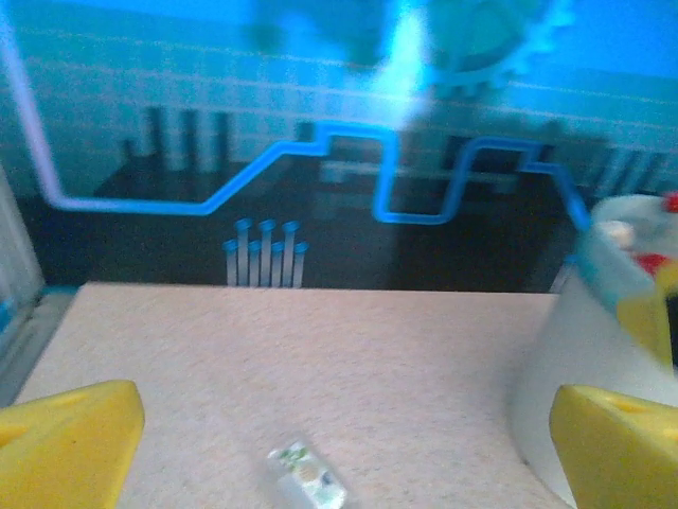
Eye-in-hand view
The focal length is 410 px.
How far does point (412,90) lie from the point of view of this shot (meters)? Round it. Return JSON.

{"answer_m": 0.55}

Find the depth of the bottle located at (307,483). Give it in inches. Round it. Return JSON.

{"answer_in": 16}

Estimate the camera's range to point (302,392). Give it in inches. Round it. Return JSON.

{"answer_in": 22}

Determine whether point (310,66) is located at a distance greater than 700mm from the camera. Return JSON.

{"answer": false}

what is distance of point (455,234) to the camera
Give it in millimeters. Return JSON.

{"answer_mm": 696}

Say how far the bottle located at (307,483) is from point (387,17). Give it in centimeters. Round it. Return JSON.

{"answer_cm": 53}

